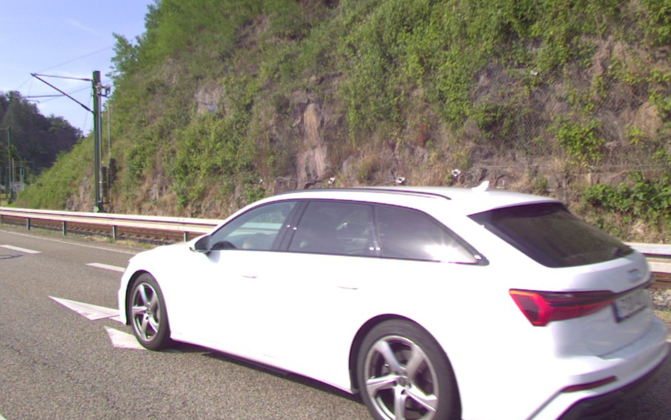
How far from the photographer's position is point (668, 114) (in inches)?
509

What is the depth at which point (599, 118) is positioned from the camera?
44.1 feet

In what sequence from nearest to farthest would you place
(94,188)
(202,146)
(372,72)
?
(372,72)
(202,146)
(94,188)

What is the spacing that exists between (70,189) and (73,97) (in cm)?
875

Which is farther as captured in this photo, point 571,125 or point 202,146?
point 202,146

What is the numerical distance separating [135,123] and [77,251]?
23.7 m

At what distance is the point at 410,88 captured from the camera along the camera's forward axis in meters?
17.9

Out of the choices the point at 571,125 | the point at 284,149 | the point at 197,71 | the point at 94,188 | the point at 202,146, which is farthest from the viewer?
the point at 94,188

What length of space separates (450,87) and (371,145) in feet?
11.3

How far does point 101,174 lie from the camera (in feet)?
101

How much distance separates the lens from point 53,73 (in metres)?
29.8

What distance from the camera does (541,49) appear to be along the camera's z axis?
1461 cm

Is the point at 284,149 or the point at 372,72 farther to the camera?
the point at 284,149

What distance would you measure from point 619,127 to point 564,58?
2.12 metres

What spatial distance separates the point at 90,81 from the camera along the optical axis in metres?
31.0

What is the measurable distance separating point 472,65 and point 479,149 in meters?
2.35

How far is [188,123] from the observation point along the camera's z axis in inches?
1006

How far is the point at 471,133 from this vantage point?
15806mm

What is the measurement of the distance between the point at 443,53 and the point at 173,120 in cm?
1497

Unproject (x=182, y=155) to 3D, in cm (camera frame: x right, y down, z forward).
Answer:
(-677, -235, 2557)

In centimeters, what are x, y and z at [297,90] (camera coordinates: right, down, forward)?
(-138, -416, 2051)

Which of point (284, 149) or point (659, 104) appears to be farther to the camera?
point (284, 149)

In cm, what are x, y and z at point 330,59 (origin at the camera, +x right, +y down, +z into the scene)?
(-20, -563, 2205)
